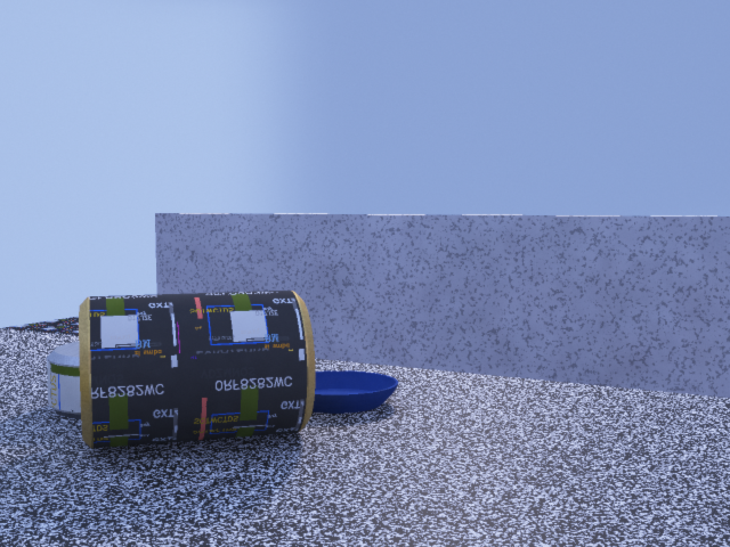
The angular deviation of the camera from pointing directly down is 85°.
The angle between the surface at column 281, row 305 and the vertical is 59°.
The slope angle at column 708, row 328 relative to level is 90°.
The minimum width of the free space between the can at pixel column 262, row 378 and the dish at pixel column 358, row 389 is 10 mm.
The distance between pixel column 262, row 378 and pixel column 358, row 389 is 141 mm.
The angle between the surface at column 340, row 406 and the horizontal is 48°.
